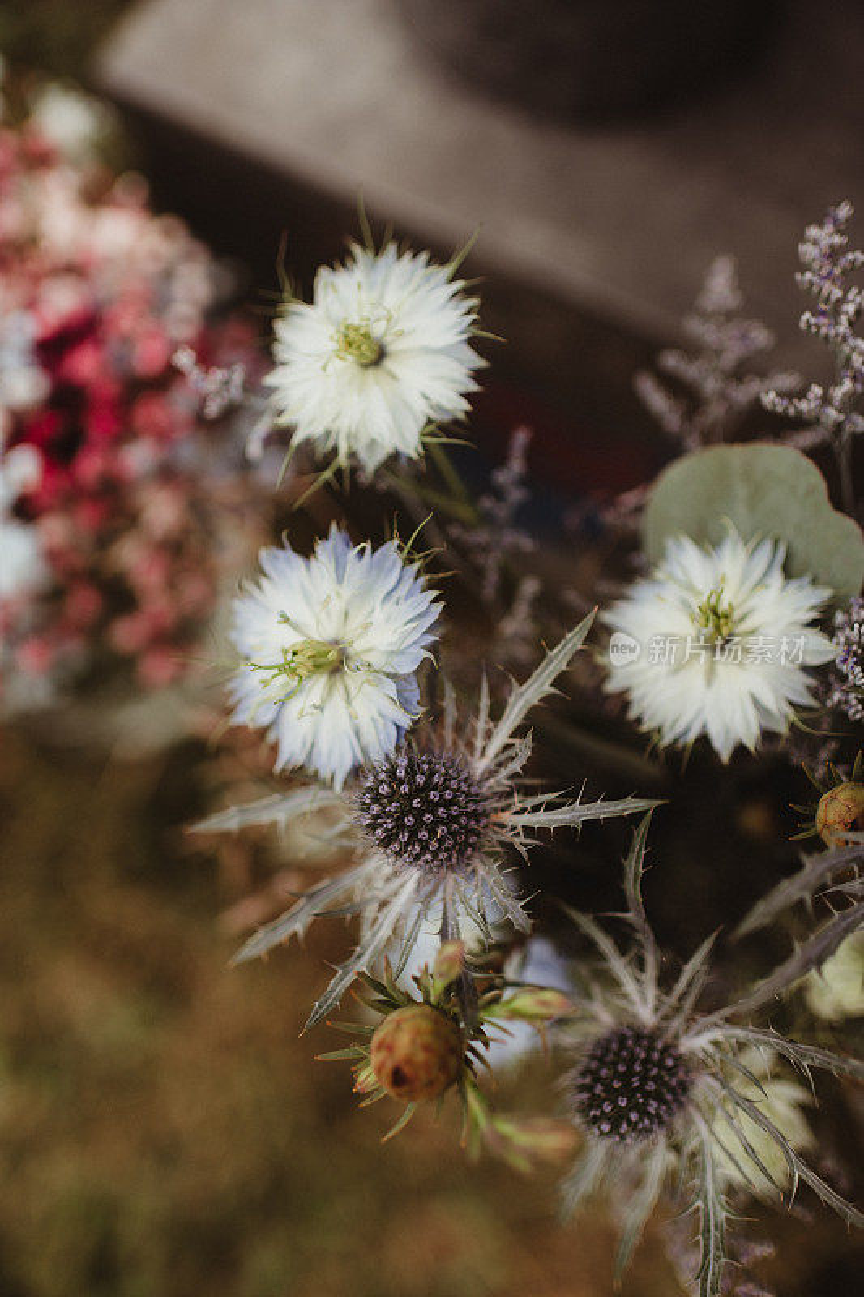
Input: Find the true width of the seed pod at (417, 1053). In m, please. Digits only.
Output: 0.014
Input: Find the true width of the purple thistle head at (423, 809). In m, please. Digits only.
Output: 0.021
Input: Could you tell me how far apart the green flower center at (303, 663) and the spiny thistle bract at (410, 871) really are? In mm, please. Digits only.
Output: 45
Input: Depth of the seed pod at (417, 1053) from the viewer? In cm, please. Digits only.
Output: 19.4
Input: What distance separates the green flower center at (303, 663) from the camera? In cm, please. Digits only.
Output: 21.9
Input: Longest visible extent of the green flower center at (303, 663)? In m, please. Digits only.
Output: 0.015
